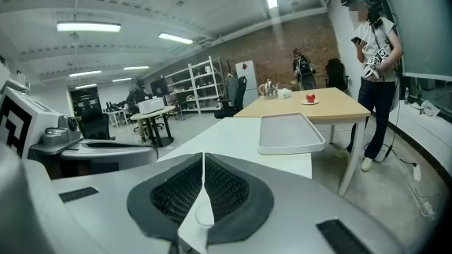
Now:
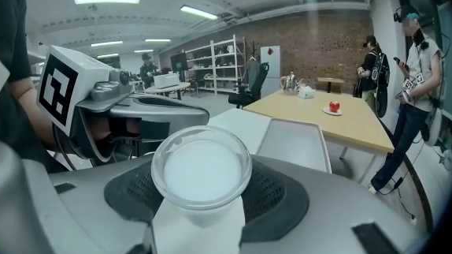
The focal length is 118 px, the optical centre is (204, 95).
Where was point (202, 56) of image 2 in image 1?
[182, 79]
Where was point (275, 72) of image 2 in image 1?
[252, 84]
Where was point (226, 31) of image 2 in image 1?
[201, 53]
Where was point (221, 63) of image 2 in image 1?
[201, 84]
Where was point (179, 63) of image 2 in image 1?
[159, 88]
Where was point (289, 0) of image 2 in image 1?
[255, 18]
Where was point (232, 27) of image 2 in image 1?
[207, 49]
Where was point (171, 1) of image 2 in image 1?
[149, 29]
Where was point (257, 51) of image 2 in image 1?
[232, 68]
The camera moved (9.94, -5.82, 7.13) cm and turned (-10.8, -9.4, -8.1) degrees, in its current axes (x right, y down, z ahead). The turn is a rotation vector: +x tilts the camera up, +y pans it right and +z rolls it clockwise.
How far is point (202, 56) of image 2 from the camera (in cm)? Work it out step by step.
In image 1: (182, 79)
Lens distortion: small
Corrected for the turn = (182, 79) rotated by (10.8, 9.4, 8.1) degrees = (205, 54)
Parallax in x = 205 - 202 = 3 px, too small to triangulate
Depth by eye ≈ 488.1 cm
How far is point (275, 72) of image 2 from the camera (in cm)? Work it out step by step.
In image 1: (252, 84)
Lens distortion: too large to triangulate
Depth by eye ≈ 284.8 cm
